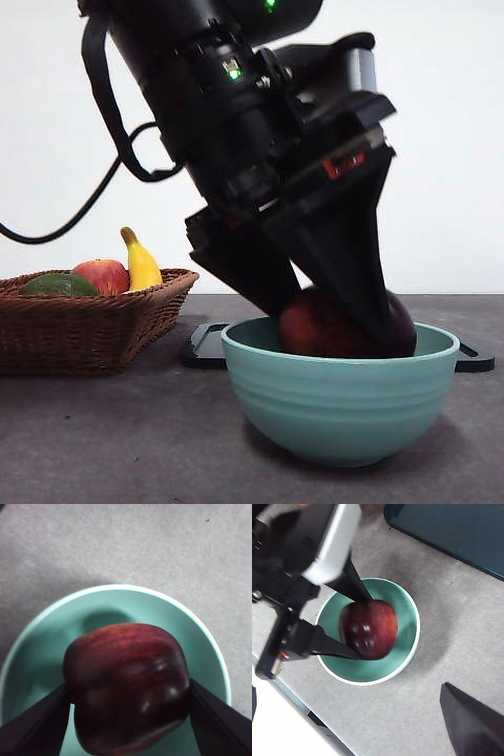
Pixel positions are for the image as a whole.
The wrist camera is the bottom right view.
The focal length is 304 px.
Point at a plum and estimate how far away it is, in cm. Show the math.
Location: (368, 629)
Edge pixels: (338, 629), (397, 629)
Size in pixels = 397 - 338 = 59 px
True size ~ 5.7 cm
Depth = focal length * true size / size in pixels = 304 * 5.7 / 59 = 29.4 cm
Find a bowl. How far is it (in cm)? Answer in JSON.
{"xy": [404, 609], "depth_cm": 33.3}
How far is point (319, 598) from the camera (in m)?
0.423
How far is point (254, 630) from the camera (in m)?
0.445
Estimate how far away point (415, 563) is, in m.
0.387
